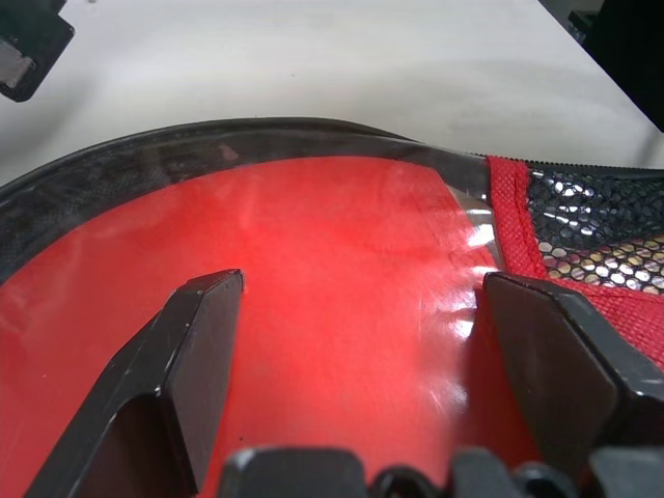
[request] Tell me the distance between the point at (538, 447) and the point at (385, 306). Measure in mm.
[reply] 46 mm
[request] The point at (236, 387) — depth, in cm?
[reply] 9.4 cm
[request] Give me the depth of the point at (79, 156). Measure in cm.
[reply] 12.3 cm
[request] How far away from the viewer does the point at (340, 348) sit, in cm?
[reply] 10.1 cm
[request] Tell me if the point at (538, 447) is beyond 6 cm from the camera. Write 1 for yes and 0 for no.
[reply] 1
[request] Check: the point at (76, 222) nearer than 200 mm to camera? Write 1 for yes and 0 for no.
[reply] 1
